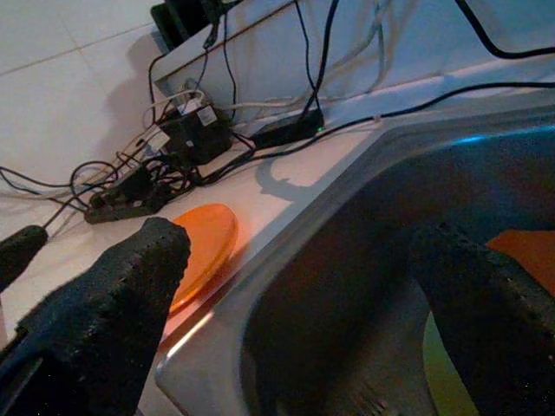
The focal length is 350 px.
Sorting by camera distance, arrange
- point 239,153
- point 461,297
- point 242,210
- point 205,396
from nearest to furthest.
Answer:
point 461,297 → point 205,396 → point 242,210 → point 239,153

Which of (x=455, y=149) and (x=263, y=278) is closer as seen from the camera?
(x=263, y=278)

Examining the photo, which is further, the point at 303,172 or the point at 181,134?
the point at 181,134

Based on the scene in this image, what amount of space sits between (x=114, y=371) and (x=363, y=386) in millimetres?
350

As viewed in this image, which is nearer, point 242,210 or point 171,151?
point 242,210

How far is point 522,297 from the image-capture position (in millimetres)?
64

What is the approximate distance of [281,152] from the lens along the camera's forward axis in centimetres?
57.4

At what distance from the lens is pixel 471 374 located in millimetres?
76

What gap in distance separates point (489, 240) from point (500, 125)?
0.132m

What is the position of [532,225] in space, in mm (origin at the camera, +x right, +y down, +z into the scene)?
(270, 23, 367)

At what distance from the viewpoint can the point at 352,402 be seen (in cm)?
34.3

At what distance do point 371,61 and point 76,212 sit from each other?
71.7cm

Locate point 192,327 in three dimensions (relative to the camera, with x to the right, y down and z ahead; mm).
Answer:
(-72, 102, 284)

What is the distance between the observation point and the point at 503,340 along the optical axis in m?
0.067

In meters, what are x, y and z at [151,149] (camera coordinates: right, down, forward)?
(-0.293, -0.125, 0.791)

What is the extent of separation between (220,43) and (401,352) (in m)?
0.595

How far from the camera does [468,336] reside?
77mm

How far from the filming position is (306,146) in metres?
0.558

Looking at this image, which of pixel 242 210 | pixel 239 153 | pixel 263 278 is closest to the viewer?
pixel 263 278

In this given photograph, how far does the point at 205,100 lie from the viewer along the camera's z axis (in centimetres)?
77.9

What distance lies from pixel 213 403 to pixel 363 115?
451 millimetres

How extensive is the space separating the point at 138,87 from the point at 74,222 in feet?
1.212

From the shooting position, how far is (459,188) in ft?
1.272
